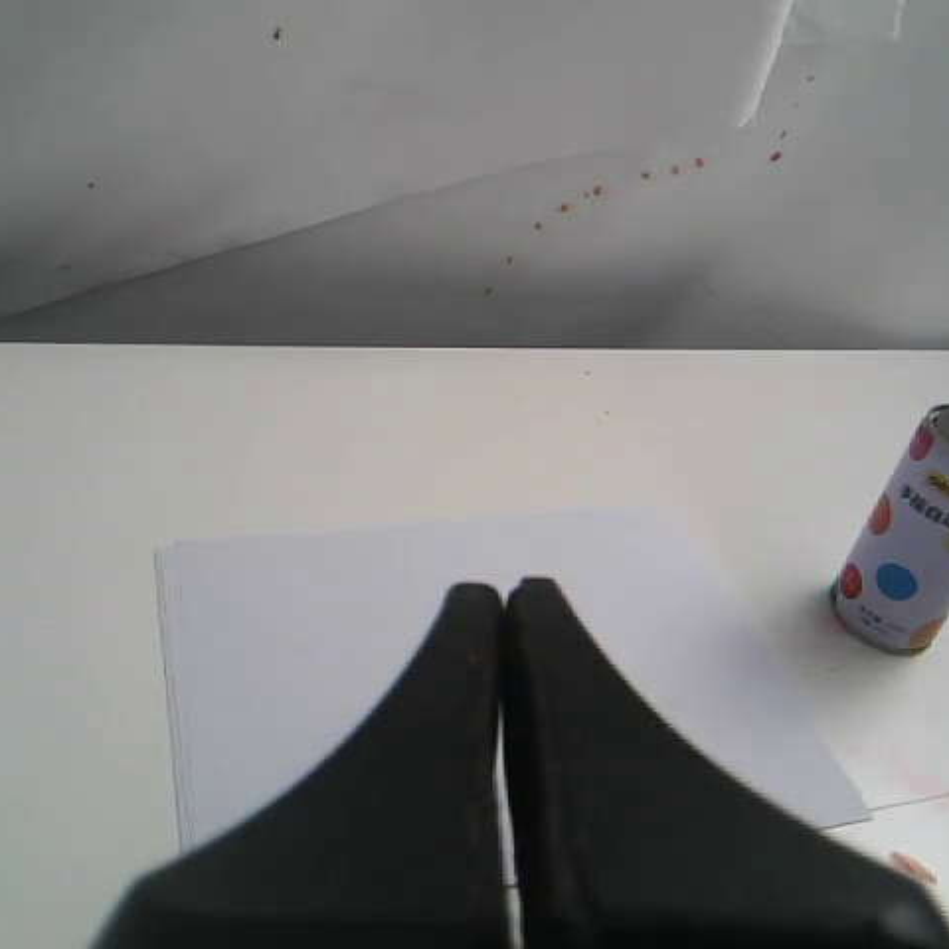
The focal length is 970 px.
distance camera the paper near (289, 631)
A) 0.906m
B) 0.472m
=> B)
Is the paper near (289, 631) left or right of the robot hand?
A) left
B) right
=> A)
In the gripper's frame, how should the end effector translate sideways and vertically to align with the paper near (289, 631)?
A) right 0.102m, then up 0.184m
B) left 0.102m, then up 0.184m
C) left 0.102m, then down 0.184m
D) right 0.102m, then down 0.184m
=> C)
